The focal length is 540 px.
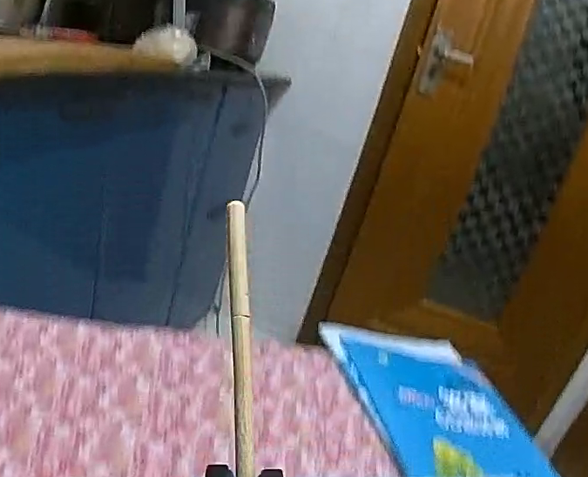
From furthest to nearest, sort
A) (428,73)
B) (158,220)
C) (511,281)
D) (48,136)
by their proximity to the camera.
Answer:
(511,281) → (428,73) → (158,220) → (48,136)

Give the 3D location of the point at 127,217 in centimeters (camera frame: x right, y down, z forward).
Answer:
(-30.0, -4.5, 94.6)

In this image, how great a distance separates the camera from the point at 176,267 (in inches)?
50.29

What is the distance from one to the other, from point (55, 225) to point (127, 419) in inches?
17.69

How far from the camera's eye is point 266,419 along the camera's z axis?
0.423 m

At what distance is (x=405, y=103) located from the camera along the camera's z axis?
4.399 ft

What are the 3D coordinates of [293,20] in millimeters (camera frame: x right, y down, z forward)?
(7, -641, 1475)

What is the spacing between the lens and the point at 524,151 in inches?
53.68

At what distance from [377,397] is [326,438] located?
0.085 metres

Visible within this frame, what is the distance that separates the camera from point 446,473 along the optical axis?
0.405m

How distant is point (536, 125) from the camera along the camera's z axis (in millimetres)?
1338

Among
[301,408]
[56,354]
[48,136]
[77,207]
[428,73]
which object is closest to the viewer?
[56,354]

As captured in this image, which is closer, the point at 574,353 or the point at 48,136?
the point at 48,136

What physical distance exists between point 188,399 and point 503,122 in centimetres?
122.3

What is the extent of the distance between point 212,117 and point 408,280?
717 millimetres

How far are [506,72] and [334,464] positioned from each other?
1213mm

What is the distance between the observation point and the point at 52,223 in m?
0.718

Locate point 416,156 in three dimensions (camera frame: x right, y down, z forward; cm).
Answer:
(32.2, -22.4, 138.4)

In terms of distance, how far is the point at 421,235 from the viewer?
1452 millimetres

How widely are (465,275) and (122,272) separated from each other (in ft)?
3.153

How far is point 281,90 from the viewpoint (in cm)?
153.7

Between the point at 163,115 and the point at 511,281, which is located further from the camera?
the point at 511,281

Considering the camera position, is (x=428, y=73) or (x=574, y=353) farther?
(x=574, y=353)
